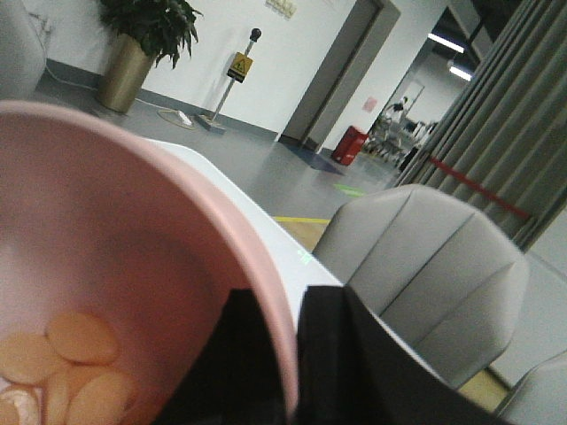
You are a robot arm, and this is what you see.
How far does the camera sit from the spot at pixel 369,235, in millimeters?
1117 mm
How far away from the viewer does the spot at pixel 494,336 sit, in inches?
35.7 in
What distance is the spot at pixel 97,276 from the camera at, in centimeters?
15.3 cm
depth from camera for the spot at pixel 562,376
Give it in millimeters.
836 mm
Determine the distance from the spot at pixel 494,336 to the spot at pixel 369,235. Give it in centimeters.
35.5 cm
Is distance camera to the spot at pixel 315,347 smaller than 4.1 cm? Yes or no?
no
